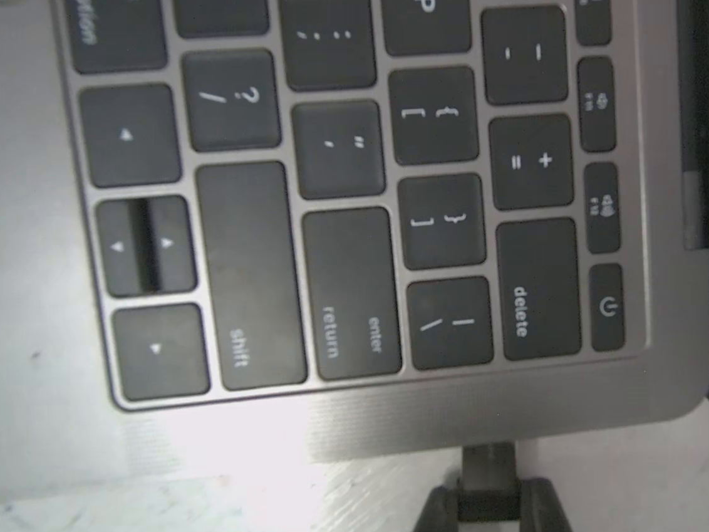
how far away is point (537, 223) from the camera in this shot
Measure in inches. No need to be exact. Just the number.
3
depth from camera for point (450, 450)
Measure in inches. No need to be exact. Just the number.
4
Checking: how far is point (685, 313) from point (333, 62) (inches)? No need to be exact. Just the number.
3
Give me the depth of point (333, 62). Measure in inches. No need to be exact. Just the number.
3
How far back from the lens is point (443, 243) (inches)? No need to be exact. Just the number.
3
